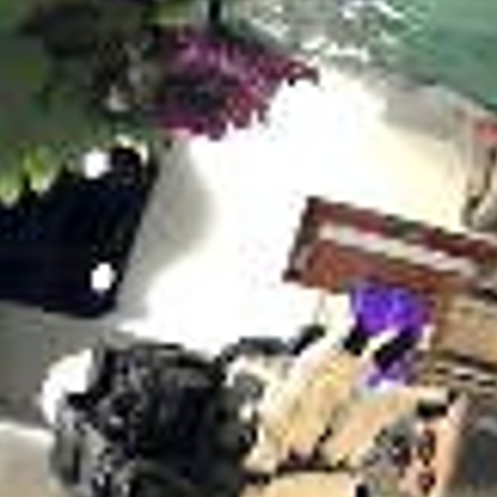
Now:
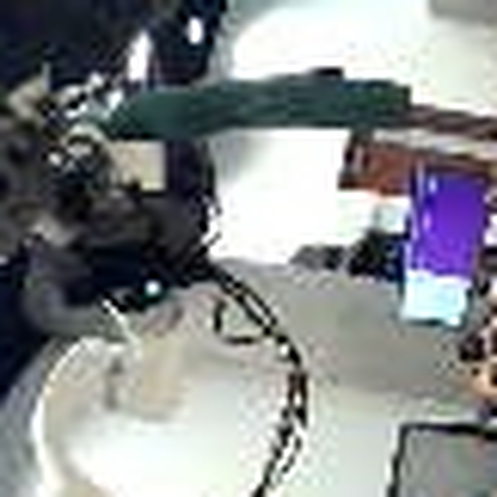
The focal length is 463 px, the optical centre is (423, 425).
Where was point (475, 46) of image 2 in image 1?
[425, 153]
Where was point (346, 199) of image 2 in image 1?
[289, 294]
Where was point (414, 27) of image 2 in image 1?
[365, 133]
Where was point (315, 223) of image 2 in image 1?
[257, 315]
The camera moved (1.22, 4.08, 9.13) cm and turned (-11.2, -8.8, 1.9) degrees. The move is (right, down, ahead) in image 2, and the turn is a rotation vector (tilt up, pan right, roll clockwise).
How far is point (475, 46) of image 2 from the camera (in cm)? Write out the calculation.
In image 1: (425, 153)
Lens distortion: too large to triangulate
Estimated depth ≈ 317.0 cm
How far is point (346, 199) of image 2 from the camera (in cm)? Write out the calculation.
In image 1: (289, 294)
Lens distortion: too large to triangulate
Estimated depth ≈ 362.4 cm
